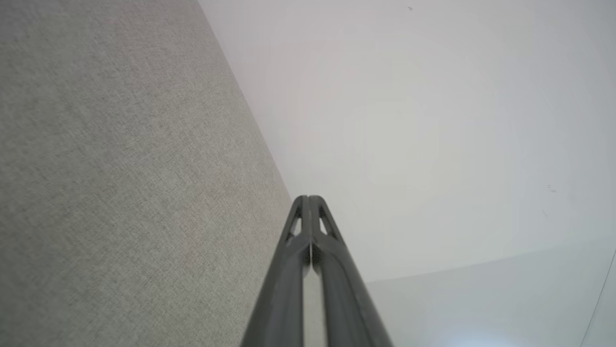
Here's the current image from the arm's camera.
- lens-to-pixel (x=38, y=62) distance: 13.3cm
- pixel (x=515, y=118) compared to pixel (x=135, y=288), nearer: Pixel (x=135, y=288)
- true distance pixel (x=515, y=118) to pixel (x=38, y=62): 71.5cm
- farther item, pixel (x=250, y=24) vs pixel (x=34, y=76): Pixel (x=250, y=24)
